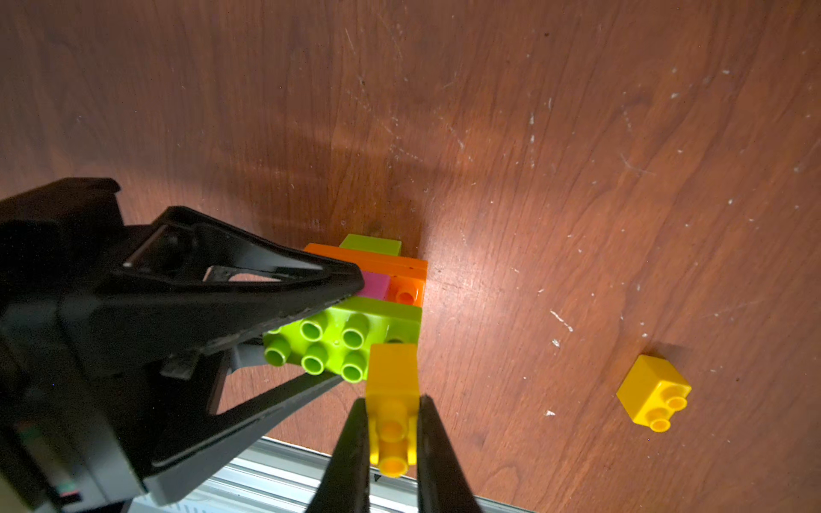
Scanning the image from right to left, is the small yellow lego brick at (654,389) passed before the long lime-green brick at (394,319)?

yes

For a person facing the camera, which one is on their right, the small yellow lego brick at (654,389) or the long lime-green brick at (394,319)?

the long lime-green brick

